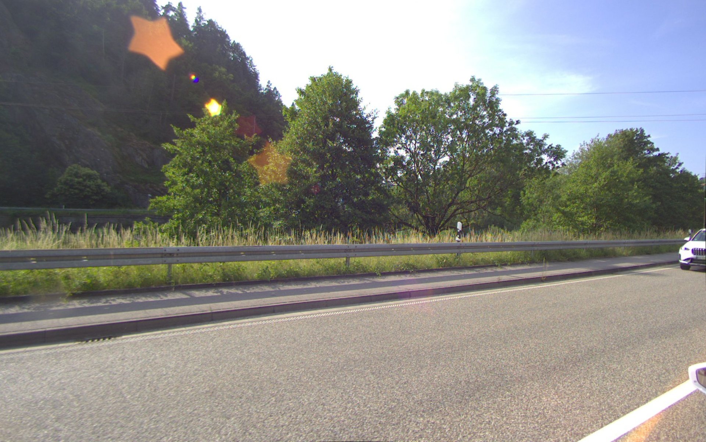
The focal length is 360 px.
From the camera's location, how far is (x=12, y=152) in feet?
211

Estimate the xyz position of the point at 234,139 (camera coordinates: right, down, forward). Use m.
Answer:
(-6.87, -4.58, 20.42)

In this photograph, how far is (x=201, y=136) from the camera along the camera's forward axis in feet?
60.7

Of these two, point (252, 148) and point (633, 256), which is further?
point (252, 148)

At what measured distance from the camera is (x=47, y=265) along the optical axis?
19.4ft

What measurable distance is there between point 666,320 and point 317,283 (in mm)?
6170

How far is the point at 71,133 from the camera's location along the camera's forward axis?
7186cm

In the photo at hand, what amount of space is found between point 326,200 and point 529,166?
13.4 metres

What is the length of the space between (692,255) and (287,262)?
1611 centimetres

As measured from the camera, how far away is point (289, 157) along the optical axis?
20.4 meters

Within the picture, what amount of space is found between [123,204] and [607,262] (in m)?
79.5

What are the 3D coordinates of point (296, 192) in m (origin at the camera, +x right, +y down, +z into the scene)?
(-2.98, -1.53, 18.24)

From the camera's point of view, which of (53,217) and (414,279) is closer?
(414,279)

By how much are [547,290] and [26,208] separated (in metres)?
73.1

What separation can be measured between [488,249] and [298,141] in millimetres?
11473

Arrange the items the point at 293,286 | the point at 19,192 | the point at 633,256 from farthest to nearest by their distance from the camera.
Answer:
the point at 19,192, the point at 633,256, the point at 293,286

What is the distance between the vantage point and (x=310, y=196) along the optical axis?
1790 centimetres

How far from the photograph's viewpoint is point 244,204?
19425mm

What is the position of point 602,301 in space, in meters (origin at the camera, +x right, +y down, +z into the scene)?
(4.89, 1.49, 7.18)

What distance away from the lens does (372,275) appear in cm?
882

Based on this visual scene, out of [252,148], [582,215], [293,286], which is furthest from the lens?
[582,215]

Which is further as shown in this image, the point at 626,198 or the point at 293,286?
the point at 626,198

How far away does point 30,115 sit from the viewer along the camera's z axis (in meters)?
71.1
